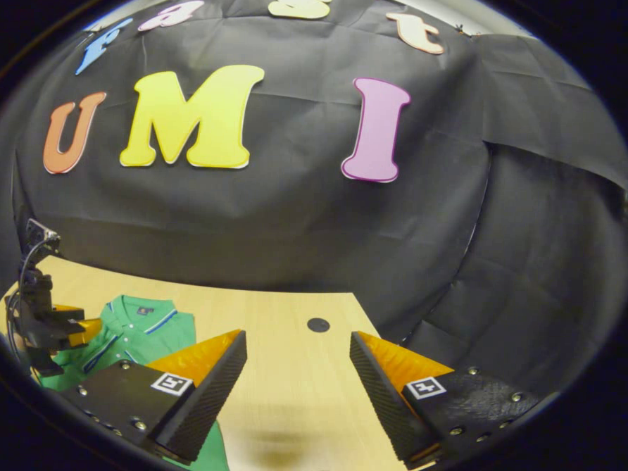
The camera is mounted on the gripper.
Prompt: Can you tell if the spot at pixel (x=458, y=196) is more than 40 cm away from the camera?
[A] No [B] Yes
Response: [B] Yes

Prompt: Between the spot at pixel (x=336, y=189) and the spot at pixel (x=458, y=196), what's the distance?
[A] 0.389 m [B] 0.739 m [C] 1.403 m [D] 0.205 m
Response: [A] 0.389 m

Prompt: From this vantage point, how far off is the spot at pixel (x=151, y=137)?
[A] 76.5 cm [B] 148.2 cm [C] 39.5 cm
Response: [C] 39.5 cm

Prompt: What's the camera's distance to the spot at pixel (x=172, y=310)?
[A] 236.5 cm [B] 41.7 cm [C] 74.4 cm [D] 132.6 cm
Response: [B] 41.7 cm

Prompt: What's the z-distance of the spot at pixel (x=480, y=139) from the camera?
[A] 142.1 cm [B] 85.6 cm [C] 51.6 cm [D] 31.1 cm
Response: [C] 51.6 cm

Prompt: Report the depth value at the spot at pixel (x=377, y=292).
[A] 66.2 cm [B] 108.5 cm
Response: [A] 66.2 cm

